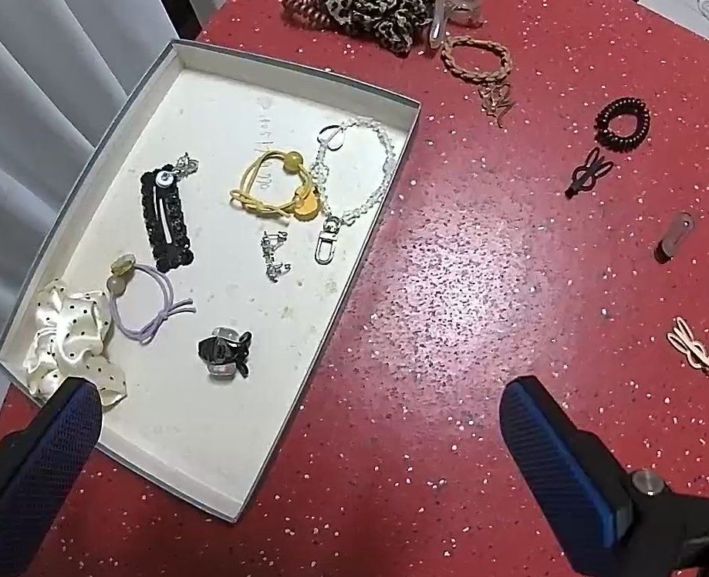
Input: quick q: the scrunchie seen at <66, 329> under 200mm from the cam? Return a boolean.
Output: false
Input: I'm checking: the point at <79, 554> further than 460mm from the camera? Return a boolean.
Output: false
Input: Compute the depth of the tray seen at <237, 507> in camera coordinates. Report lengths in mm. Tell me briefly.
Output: Approximately 265mm.
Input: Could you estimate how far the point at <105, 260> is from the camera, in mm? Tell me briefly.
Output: Maybe 315mm.
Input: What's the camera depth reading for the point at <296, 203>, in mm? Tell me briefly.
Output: Somewhere near 312mm.
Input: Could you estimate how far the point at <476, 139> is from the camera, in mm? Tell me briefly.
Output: 335mm, roughly.
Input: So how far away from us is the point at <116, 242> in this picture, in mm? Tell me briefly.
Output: Looks like 318mm.
